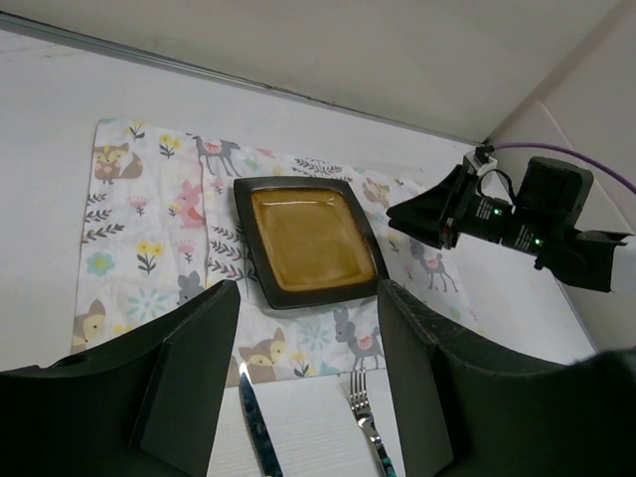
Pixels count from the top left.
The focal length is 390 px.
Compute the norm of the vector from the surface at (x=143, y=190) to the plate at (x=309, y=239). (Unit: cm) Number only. 21.9
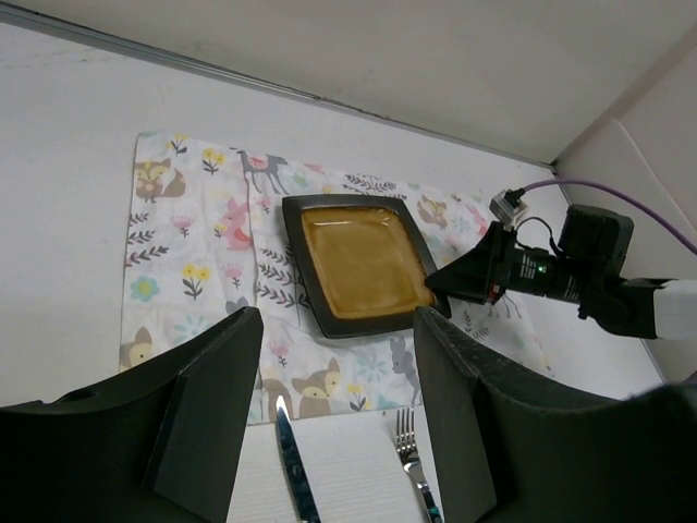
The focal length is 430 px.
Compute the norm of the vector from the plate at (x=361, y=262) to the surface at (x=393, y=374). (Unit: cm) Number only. 14.7
